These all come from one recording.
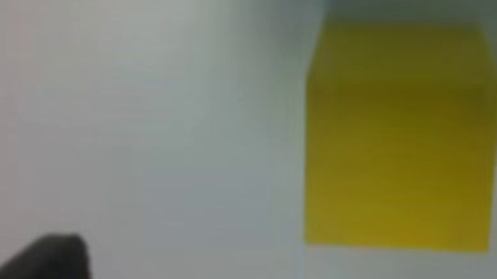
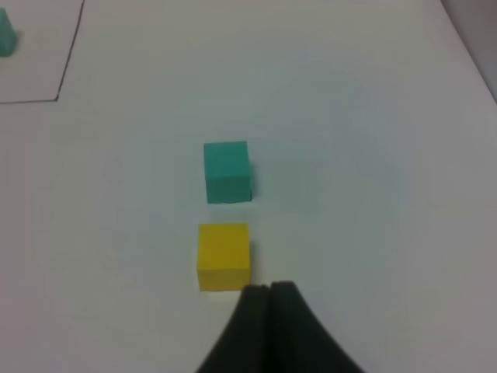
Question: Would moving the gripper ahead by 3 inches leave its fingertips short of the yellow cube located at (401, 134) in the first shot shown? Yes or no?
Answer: no

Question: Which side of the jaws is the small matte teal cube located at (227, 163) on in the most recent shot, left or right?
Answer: left

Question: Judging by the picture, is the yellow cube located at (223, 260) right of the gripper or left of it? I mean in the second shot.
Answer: left

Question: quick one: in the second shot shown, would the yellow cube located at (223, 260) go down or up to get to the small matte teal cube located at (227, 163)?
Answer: up

